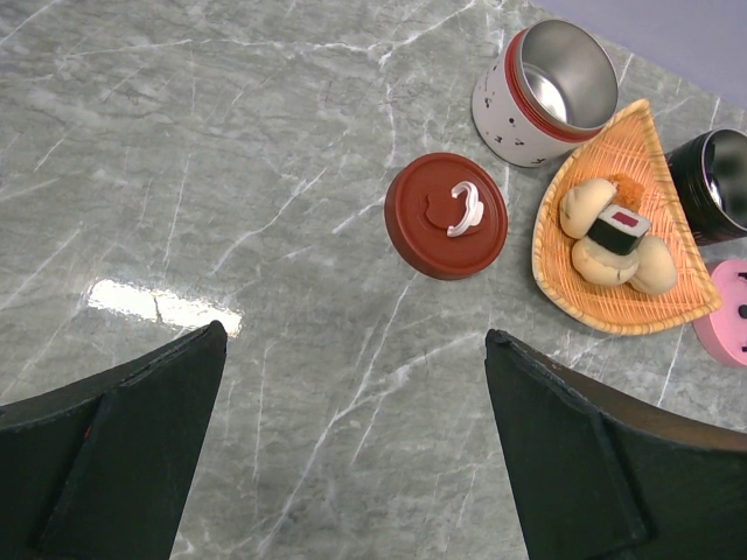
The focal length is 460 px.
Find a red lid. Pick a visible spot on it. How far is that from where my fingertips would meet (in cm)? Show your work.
Where the fingertips would meet: pixel (353, 337), depth: about 14.9 cm
Red lid: pixel (421, 209), depth: about 39.6 cm
Ahead = object depth - fingertip depth = 39.6 - 14.9 = 24.7 cm
Right of the fingertips: about 4.9 cm
Down from the fingertips: about -8.1 cm
Distance = sqrt(ahead^2 + right^2 + down^2) = sqrt(24.7^2 + 4.9^2 + (-8.1)^2) = 26.5 cm
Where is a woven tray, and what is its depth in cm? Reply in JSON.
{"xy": [626, 148], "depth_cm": 46.3}
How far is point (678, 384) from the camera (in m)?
0.478
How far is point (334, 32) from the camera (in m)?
0.421
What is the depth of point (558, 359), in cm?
43.2
